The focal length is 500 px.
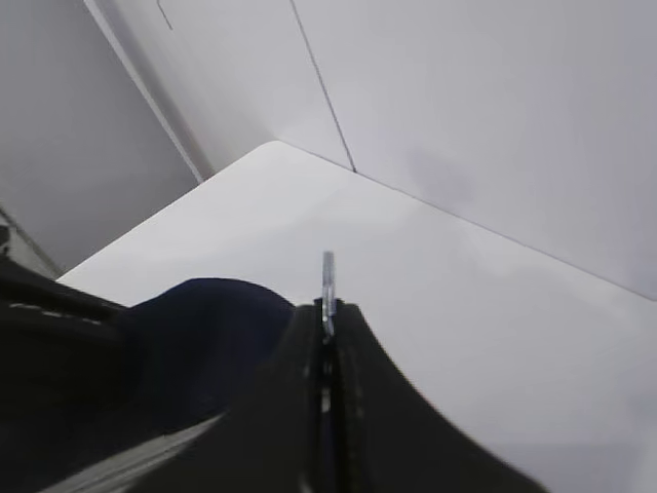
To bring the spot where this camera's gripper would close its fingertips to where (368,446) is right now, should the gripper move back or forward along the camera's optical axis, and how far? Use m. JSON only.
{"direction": "back", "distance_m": 0.056}

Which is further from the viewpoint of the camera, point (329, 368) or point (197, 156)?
point (197, 156)

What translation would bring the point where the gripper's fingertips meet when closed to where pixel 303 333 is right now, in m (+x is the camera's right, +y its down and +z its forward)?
(-0.004, -0.005, -0.023)

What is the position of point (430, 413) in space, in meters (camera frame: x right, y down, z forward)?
(0.015, 0.027, 0.074)

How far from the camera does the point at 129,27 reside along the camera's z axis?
37.78 inches

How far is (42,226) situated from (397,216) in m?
0.841

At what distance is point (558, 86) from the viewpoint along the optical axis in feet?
1.027

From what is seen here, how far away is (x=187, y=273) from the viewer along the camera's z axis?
1.939 ft

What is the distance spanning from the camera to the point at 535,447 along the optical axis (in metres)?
0.318

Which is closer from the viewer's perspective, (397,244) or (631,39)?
(631,39)

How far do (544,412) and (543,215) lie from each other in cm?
15.0

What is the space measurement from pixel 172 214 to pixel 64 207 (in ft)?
1.632

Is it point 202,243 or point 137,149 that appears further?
point 137,149

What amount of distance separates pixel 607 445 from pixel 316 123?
440mm

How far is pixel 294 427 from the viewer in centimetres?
7.0

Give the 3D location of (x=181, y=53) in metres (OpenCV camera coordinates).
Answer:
(-0.245, -0.285, 0.831)

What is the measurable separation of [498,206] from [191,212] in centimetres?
42.5

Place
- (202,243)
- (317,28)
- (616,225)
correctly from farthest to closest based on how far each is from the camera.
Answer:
(202,243) > (317,28) > (616,225)

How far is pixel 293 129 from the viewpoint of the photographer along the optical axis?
2.230ft

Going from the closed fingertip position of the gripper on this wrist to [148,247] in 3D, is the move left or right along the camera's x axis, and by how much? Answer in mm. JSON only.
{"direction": "left", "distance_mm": 240}

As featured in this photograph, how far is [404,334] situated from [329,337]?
33.2 cm

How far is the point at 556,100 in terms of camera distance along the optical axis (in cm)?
32.0

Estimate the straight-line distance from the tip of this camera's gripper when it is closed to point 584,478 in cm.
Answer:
26.0

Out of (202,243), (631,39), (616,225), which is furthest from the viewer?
(202,243)

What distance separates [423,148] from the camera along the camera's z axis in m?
0.468

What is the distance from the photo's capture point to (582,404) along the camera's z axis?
0.329 m

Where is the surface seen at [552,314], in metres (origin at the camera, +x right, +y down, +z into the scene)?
(0.169, 0.066, 0.385)
